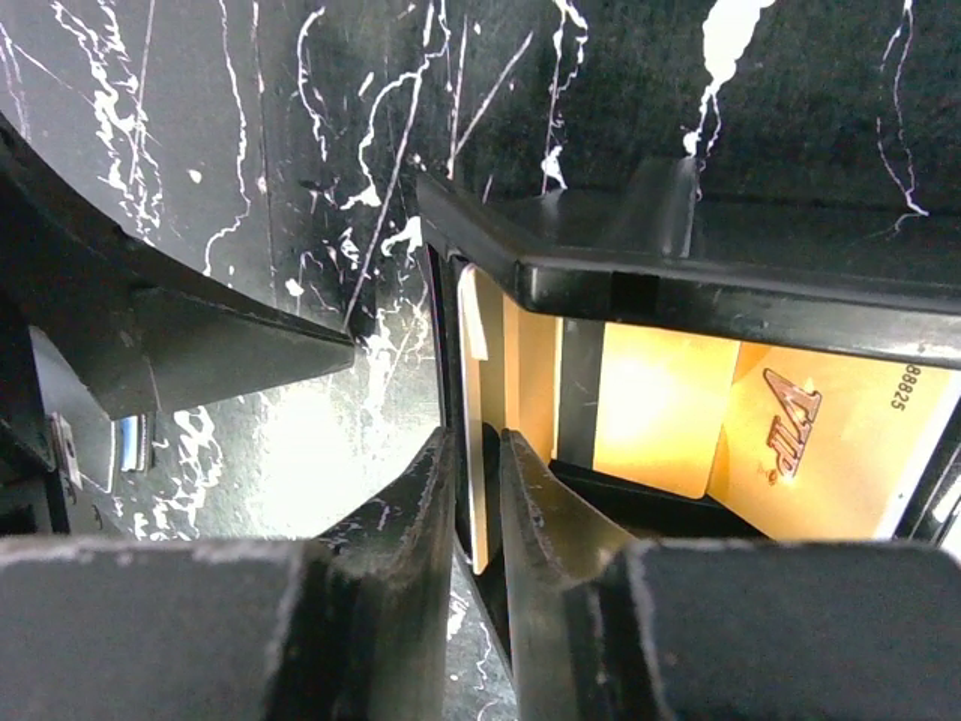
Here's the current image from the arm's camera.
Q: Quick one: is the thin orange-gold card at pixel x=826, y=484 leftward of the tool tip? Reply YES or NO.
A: NO
